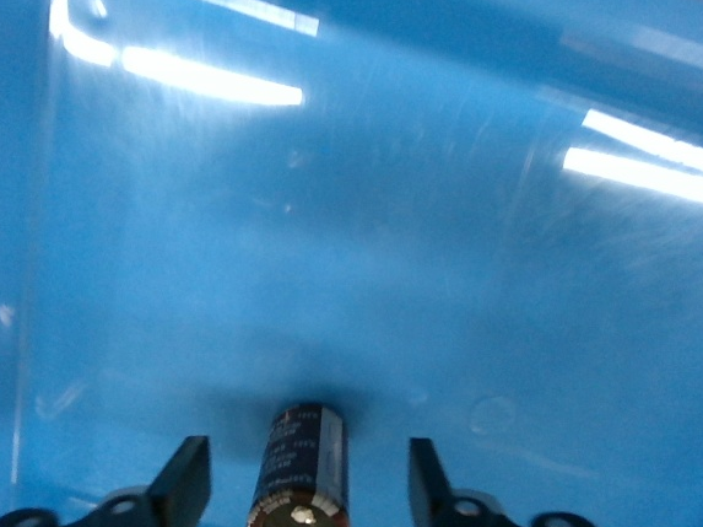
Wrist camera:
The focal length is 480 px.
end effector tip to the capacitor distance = 3 cm.
